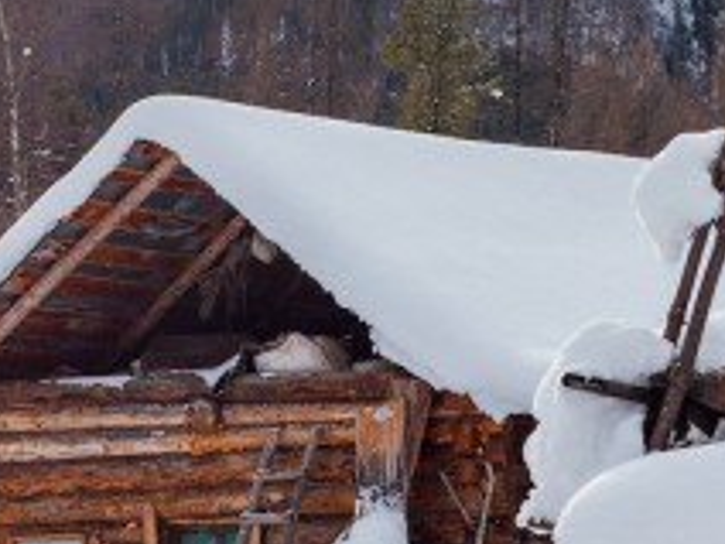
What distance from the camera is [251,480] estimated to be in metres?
14.0

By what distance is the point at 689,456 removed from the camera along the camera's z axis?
5.28 m

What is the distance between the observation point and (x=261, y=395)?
13942mm

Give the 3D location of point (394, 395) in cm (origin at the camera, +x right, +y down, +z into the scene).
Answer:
(29, 112, 1320)

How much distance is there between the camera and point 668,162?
6.20m

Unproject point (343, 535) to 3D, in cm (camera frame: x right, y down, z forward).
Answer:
(-17, 239, 1309)

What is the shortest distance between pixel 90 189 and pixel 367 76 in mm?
42691

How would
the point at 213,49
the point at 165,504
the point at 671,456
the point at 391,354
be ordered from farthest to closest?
the point at 213,49, the point at 165,504, the point at 391,354, the point at 671,456

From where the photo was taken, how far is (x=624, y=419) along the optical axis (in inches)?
242

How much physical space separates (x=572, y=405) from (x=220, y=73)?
188 feet

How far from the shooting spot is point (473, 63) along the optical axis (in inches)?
1492

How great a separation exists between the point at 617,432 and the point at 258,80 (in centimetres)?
4083

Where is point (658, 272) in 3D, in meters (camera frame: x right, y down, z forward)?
(3.23, 0.02, 16.21)

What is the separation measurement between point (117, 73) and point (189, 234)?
4582cm

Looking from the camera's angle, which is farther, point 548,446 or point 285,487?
point 285,487

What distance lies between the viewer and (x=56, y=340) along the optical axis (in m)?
15.2

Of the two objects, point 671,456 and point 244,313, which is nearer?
point 671,456

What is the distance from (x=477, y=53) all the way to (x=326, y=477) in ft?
84.6

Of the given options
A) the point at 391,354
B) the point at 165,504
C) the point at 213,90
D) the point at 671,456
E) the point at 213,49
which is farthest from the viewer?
the point at 213,49

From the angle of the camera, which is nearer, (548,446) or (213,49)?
(548,446)

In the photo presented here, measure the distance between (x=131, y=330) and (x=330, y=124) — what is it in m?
3.09

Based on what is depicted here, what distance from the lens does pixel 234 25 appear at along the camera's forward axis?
70263 millimetres

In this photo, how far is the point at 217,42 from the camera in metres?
70.4
